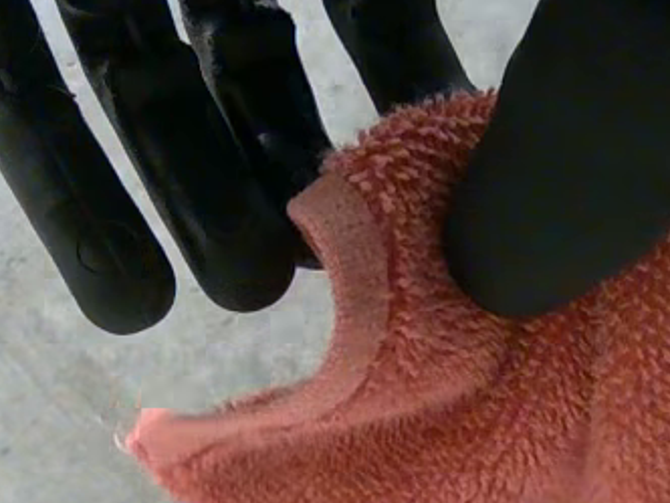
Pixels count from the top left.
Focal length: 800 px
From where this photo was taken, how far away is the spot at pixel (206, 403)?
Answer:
about 72.6 centimetres
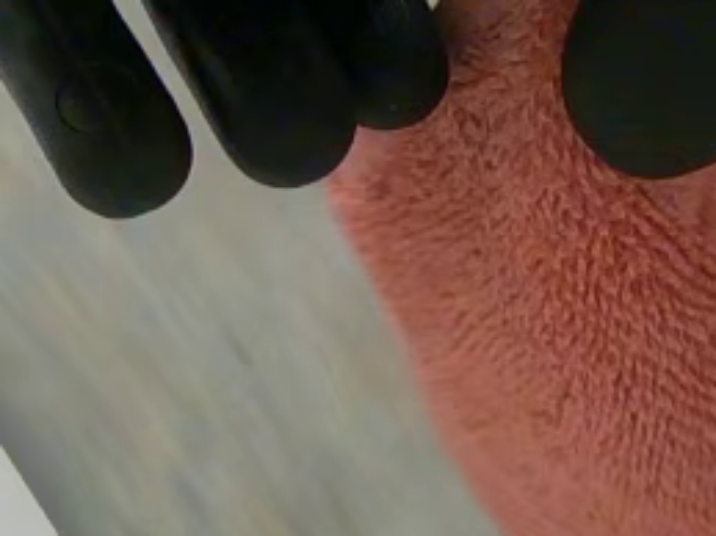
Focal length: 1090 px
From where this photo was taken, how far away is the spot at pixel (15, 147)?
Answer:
about 57.9 centimetres
